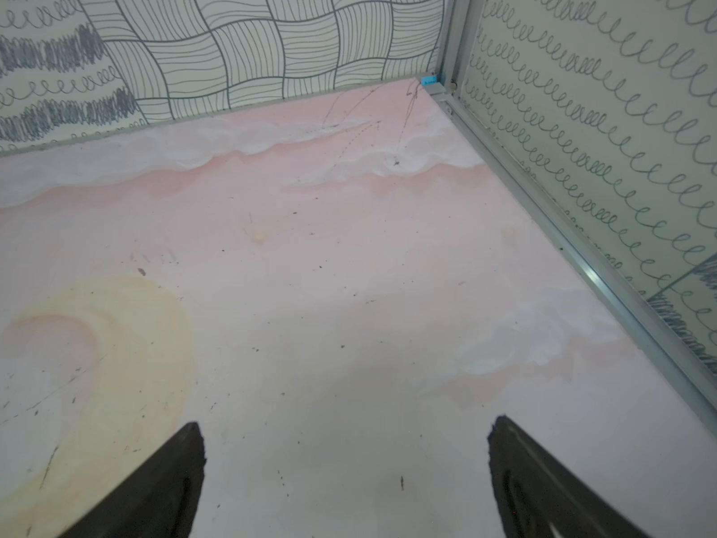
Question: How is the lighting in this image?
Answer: The lighting is soft and rather dim, with a bright glint on the metal rail.

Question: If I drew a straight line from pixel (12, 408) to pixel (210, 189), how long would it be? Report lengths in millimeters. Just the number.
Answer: 190

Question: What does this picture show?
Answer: It shows a gripper's two dark fingers over an empty, marked surface painted with a pastel sky, with patterned panels along two sides.

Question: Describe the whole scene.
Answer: A pale pink and white surface with painted clouds and a yellow crescent is scattered with small dark specks and scratches. Light panels with dark wavy lines and looping scribbles stand along the back and right, with a metal rail running along the right edge. Two dark gripper fingers reach in from the bottom, and nothing is held between them.

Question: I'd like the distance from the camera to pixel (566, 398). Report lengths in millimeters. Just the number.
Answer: 181

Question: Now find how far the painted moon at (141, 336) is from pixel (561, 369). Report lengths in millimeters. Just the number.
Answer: 268

